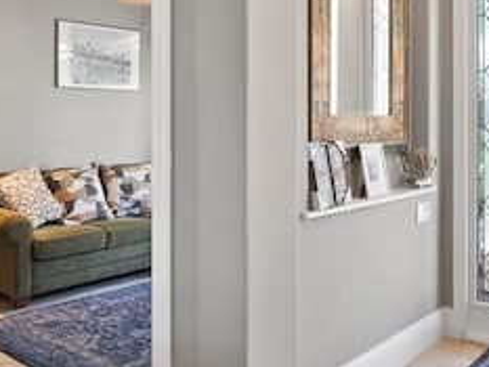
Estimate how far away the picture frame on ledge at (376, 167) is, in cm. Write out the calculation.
Opposite edges: (370, 142), (378, 197)
Actual size ~ 29.1 cm
Size in the image = sqrt((378 - 370)**2 + (197 - 142)**2) = 56 px
Focal length ~ 590 px
Distance from the camera = focal length * actual size / size in the image = 590 * 29.1 / 56 = 306.6 cm
